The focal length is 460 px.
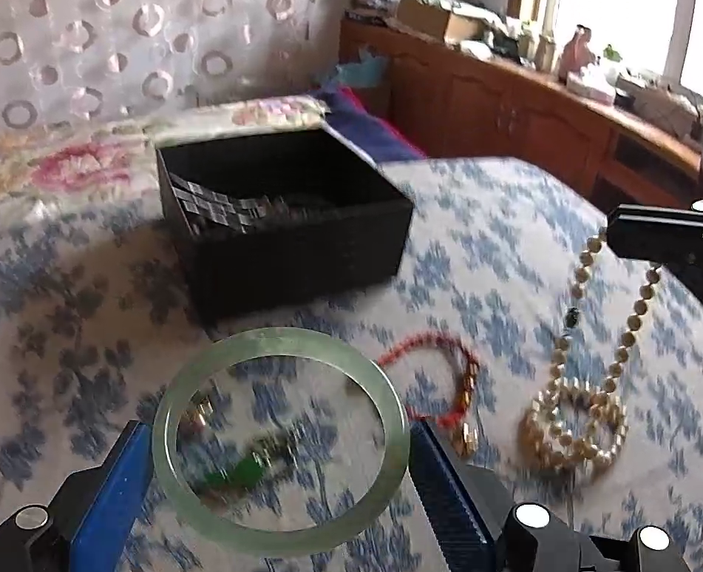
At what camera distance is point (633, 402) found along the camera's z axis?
23.8 cm

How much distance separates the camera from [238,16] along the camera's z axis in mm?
1794

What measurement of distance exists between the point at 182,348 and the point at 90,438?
0.068 metres

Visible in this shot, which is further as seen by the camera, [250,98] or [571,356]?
[250,98]

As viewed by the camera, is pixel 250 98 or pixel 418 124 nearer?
pixel 418 124

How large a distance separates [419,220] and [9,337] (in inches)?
11.85

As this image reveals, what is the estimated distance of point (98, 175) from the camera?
3.111 feet

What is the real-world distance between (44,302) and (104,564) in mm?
220

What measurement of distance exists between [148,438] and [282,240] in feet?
0.455

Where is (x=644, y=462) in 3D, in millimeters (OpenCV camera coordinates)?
(170, 94, 204)

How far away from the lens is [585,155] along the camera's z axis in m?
1.247

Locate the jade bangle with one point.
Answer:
(280, 439)

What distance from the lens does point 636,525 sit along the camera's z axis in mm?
173

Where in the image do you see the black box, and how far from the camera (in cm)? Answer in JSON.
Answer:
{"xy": [291, 236], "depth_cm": 22.6}

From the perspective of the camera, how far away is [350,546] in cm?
15.8

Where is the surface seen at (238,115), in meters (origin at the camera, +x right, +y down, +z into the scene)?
(-0.333, -0.530, 1.301)

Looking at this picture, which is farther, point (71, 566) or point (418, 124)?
point (418, 124)

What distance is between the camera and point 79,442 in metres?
0.169

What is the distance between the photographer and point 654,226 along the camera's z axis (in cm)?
15.6
